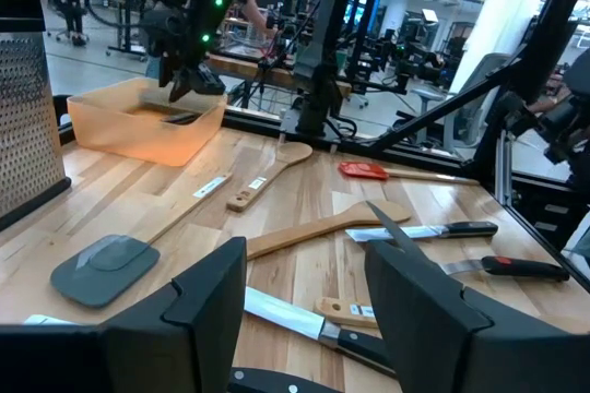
Question: If the arm slides the pale wooden utensil handle at 243,200 to the left in the image, does that move it toward or away from the knife at 356,344?
Answer: Away from

Question: If a lamp at the camera lit two equally pale objects, which would get more light, the pale wooden utensil handle at 243,200 or the knife at 356,344?
Answer: The knife

Question: If a sideways scanning beam hits the knife at 356,344 after the pale wooden utensil handle at 243,200, is it travelling toward the left or right?
Answer: Right

Question: If a function returns true when its first argument is farther from the camera, does `check(the blade at 298,320, the pale wooden utensil handle at 243,200)` return true?
Answer: No

